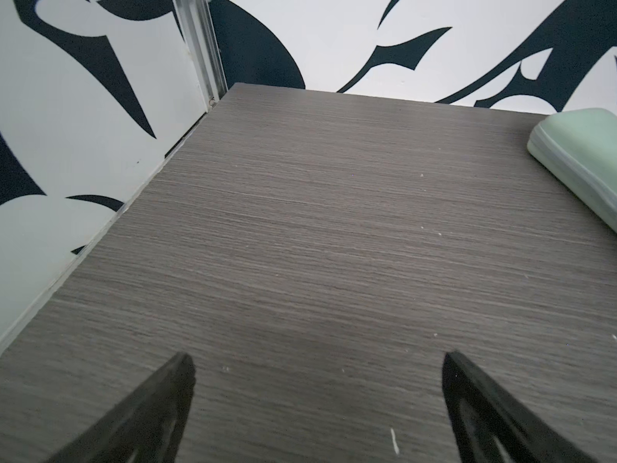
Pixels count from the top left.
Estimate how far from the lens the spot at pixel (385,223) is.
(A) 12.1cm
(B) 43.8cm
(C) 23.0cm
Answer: C
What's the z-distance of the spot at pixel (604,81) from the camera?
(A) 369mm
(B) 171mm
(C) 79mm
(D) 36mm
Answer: A
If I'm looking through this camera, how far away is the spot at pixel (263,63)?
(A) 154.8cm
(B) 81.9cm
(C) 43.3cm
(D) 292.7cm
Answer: C
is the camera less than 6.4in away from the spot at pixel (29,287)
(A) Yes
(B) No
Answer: B
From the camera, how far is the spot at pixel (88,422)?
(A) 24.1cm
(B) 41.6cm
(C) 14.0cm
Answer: C
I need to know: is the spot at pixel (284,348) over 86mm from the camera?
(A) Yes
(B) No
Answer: A
